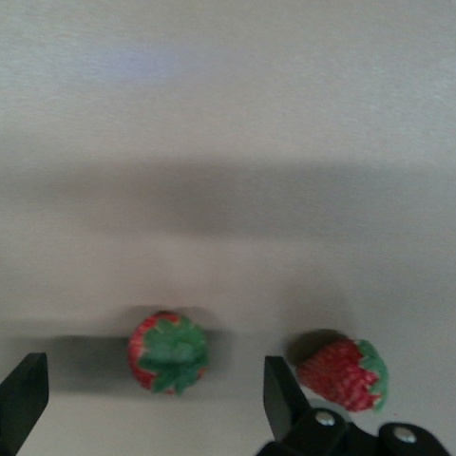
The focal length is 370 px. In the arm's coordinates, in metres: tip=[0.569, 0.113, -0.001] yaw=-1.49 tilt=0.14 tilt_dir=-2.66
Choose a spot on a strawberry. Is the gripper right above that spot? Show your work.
Strawberry: pixel (347, 372)
Going straight down, the gripper lands at: (159, 363)
Error right in the image ≈ 0.077 m
Error up in the image ≈ 0.004 m
Image right, in the arm's axes = (cos(yaw), sin(yaw)) = (cos(-1.49), sin(-1.49)) = (0.081, -0.997)
Image up, in the arm's axes = (-sin(yaw), cos(yaw)) = (0.997, 0.081)
Move = error right * image right + error up * image up = 0.077 * (0.081, -0.997) + 0.004 * (0.997, 0.081) = (0.010, -0.076) m
New position = tip + move = (0.569, 0.113) + (0.010, -0.076) = (0.579, 0.037) m
Length of the move = sqrt(0.010^2 + (-0.076)^2) = 0.077 m
Lined up (within 0.02 m)? 0.077 >= 0.02, so no
